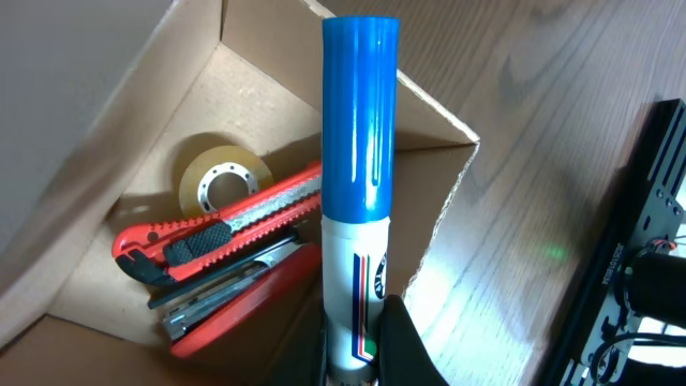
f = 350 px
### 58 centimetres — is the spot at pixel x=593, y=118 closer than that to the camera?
yep

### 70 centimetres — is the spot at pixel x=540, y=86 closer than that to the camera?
yep

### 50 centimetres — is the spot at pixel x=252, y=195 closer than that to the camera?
yep

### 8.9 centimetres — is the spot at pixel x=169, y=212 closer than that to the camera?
nope

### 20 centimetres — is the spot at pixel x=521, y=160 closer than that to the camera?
nope

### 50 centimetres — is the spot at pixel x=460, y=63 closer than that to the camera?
yep

